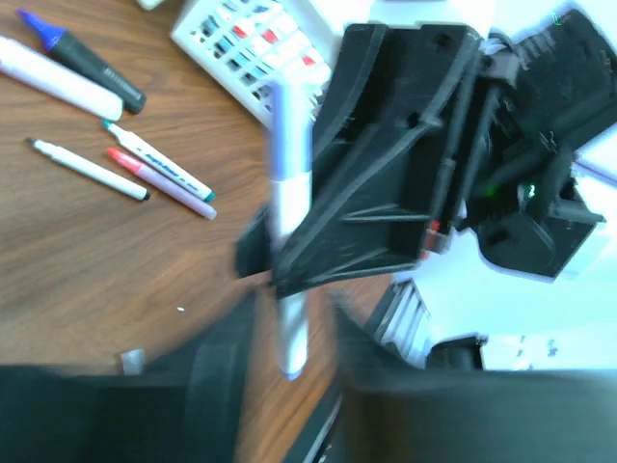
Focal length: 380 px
- measured depth of the spot at pixel x=193, y=366 (mm): 77
- the spot at pixel x=575, y=288 range from camera (mm): 627
- the spot at pixel x=173, y=141 behind the spot at pixel x=520, y=433 (depth) (mm): 327
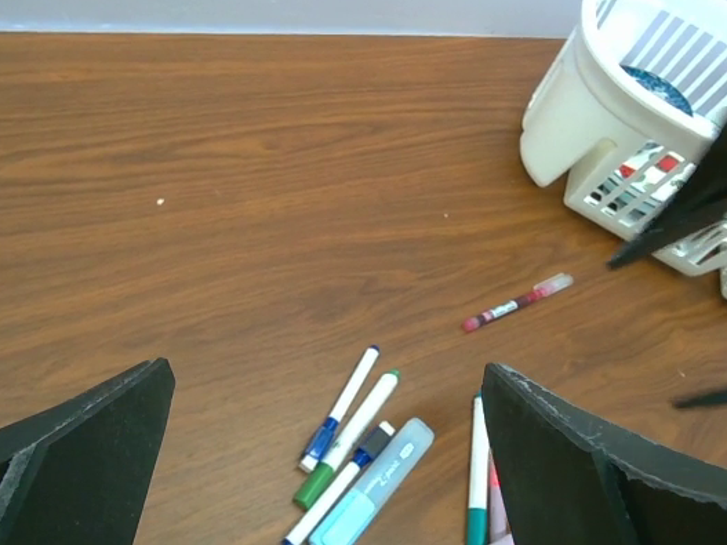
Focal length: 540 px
- measured depth of the spot at pixel x=406, y=399 (mm): 415
- the spot at pixel x=560, y=482 range from camera (mm): 94
- the spot at pixel x=276, y=157 behind the spot at pixel x=486, y=497 (depth) (mm): 110
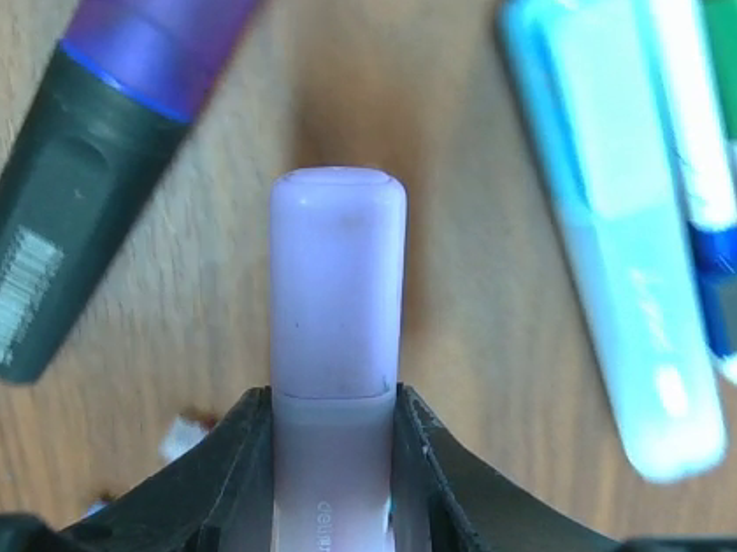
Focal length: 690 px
- measured depth of the spot at pixel x=516, y=246 (mm): 157
- the spot at pixel x=476, y=49 range from camera (mm): 140
- the spot at pixel x=618, y=165 behind the spot at pixel x=434, y=530 (depth) (mm): 57
